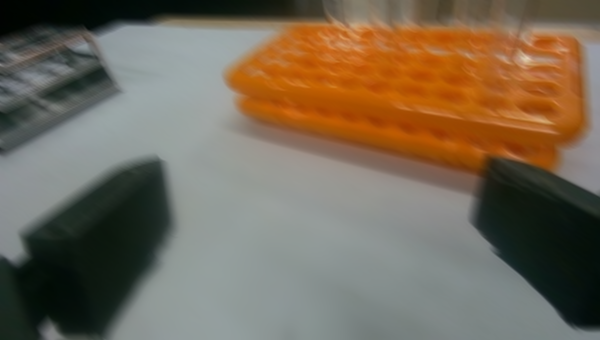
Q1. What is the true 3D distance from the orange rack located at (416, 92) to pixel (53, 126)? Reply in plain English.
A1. Somewhere around 0.380 m.

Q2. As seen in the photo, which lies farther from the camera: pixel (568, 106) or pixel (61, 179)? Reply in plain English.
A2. Pixel (61, 179) is the farther one.

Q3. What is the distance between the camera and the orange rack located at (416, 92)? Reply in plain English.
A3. 0.203 m from the camera.

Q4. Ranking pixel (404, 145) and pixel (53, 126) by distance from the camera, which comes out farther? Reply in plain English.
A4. Farther: pixel (53, 126)

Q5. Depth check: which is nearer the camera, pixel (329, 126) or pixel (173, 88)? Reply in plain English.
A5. Pixel (329, 126) is the nearer one.

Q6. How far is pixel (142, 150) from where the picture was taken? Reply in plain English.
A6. Its depth is about 0.280 m.

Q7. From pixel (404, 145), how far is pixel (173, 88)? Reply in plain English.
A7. They're about 0.287 m apart.

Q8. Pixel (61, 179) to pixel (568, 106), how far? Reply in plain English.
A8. They're about 0.369 m apart.

